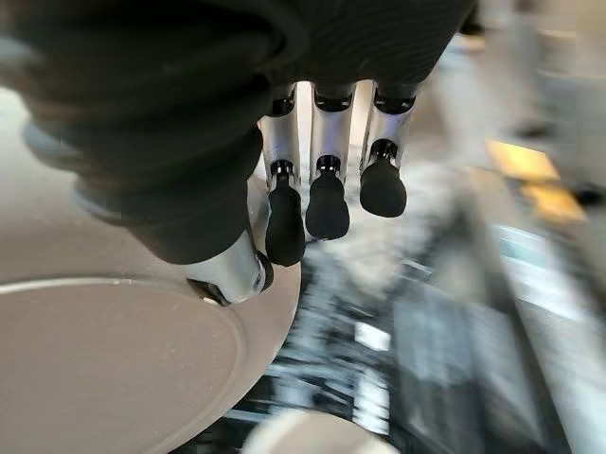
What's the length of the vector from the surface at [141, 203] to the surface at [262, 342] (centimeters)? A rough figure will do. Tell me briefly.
I'd say 10 centimeters.

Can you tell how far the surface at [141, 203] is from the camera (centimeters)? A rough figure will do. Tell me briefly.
Somewhere near 6 centimeters.

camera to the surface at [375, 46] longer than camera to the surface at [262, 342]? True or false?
False.

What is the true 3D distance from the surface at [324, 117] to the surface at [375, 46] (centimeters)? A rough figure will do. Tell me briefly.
It comes to 5 centimeters.

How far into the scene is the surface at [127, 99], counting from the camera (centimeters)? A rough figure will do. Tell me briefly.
5 centimeters.

